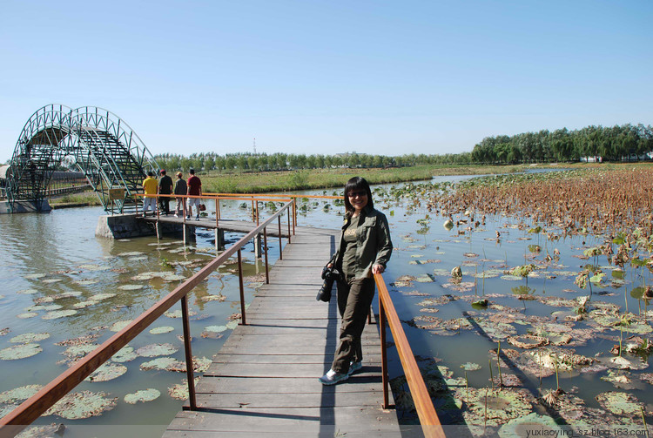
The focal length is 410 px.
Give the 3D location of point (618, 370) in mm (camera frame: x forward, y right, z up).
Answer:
(4281, 3031, -1572)

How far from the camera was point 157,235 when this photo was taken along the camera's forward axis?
1554cm

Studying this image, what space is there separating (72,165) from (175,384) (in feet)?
62.8

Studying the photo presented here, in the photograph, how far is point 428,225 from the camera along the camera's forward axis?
47.5 feet

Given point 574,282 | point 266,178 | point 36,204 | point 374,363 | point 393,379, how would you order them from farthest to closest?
point 266,178 → point 36,204 → point 574,282 → point 393,379 → point 374,363

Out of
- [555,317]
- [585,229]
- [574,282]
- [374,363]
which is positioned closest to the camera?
[374,363]

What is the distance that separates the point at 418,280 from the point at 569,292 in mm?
2493

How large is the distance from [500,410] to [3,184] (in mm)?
35692

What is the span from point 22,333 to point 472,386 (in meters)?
6.17

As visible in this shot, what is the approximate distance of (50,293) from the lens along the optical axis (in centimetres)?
799

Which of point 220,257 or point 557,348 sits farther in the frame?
point 557,348

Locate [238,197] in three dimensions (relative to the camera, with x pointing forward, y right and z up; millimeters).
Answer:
(13227, -2805, 698)

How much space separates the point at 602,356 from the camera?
4.56 meters

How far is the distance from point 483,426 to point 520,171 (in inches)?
2887

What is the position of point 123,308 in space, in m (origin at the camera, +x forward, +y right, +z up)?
(7.04, -3.47, -1.53)

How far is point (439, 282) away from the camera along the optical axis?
302 inches

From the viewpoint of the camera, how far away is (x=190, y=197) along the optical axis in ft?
45.5

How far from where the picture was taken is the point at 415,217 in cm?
1666

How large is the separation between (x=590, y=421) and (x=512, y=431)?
0.71 meters

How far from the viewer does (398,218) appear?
16.6m

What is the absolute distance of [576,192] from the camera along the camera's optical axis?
16.9 m

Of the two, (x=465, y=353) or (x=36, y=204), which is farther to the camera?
(x=36, y=204)

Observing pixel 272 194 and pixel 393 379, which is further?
pixel 272 194
